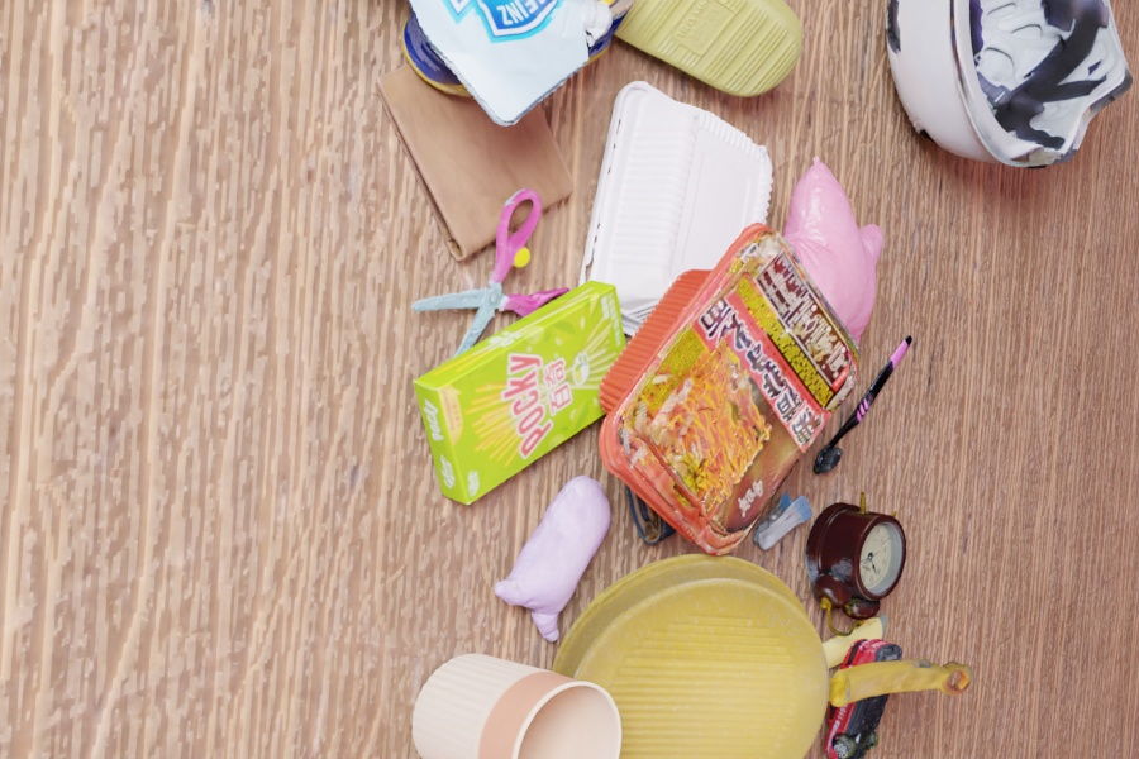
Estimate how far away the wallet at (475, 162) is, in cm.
71.0
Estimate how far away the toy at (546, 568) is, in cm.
77.2
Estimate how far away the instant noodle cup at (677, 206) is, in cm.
82.1
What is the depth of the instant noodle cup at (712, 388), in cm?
77.2
